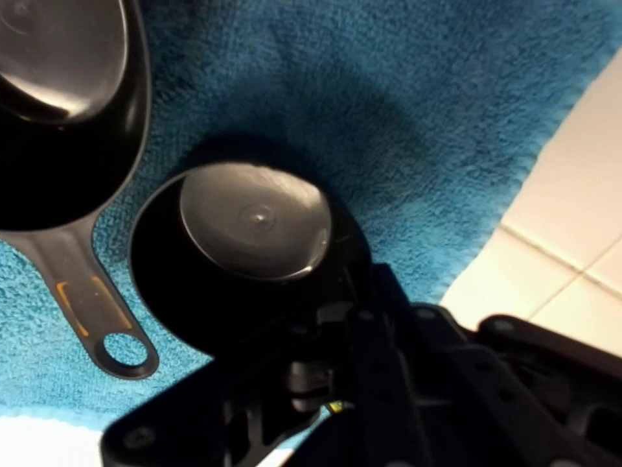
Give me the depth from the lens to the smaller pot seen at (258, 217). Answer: about 18.4cm
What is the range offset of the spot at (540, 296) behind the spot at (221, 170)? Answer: about 7.0cm
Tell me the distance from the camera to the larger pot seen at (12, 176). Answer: about 13.8cm
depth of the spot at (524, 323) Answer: about 12.3cm
